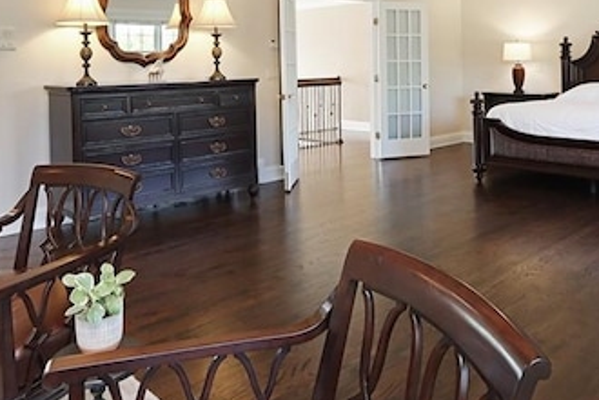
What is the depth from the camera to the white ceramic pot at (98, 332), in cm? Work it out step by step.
Edge pixels: (74, 332), (123, 332)
True size parallel to the image plane ≈ 12.3 cm
Size in pixels = 123 - 74 = 49 px
Focal length ≈ 590 px
Depth = focal length * true size / size in pixels = 590 * 12.3 / 49 = 148.1 cm
